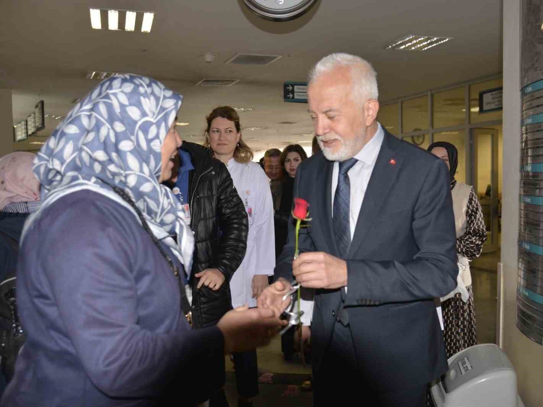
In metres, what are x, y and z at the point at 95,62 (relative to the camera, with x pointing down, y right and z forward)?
(-2.46, -3.07, 8.33)

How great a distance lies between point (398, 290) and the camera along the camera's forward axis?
158 centimetres

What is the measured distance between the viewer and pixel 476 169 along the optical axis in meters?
10.9

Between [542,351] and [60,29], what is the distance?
663 centimetres

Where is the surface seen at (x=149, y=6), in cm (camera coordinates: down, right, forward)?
(-230, -142, 557)

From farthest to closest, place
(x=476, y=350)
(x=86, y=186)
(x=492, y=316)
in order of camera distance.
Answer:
(x=492, y=316) > (x=476, y=350) > (x=86, y=186)

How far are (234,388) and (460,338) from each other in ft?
5.84

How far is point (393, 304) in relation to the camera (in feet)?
5.65

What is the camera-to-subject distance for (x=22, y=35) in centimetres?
676

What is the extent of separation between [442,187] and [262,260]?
2.03 metres

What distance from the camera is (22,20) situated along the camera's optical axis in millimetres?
6091

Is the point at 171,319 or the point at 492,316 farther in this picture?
the point at 492,316

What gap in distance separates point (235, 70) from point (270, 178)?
3.90 meters

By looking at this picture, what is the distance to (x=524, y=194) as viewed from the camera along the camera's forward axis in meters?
2.43

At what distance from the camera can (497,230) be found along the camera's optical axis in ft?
36.8

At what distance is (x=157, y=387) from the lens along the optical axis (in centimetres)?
117

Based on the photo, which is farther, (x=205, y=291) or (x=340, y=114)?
(x=205, y=291)

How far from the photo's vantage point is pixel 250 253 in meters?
3.47

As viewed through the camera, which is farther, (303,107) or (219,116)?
(303,107)

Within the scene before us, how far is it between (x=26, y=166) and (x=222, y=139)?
140cm

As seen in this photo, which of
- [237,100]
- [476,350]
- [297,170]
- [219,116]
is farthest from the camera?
[237,100]

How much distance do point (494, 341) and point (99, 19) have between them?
591cm

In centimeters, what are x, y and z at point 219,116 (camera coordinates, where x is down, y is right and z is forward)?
(-63, -38, 348)
